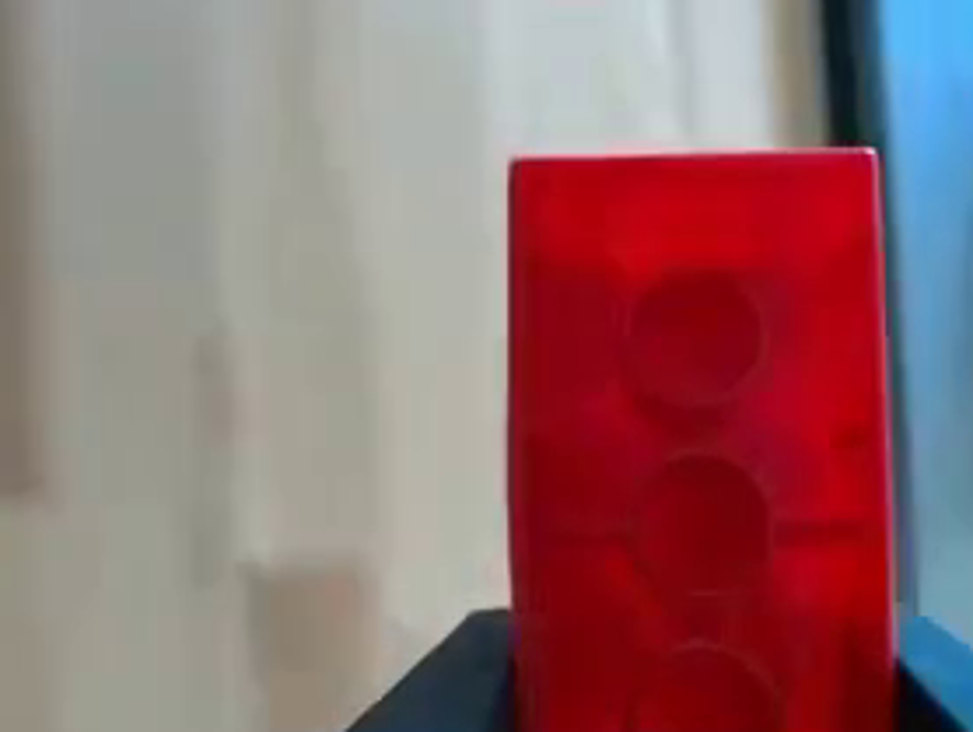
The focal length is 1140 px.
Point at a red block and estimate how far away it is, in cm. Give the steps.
Pixel: (701, 460)
Endpoints: (513, 543), (887, 540)
Apparent span = √((887 - 513)² + (543 - 540)²) = 374 px
Real span ≈ 3.0 cm
Depth = focal length × real span / apparent span = 1140 × 3.0 / 374 = 9.1 cm
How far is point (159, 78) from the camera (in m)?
0.267
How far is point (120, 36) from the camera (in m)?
0.261
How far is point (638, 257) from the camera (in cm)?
9.6
